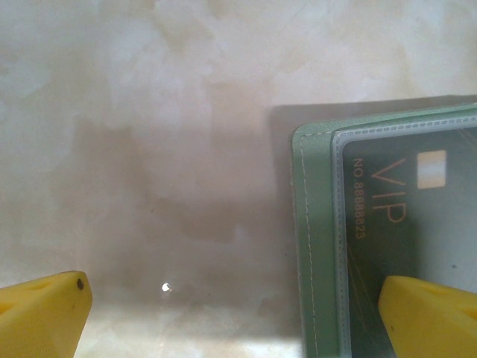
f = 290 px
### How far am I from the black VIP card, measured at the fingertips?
around 6.2 cm

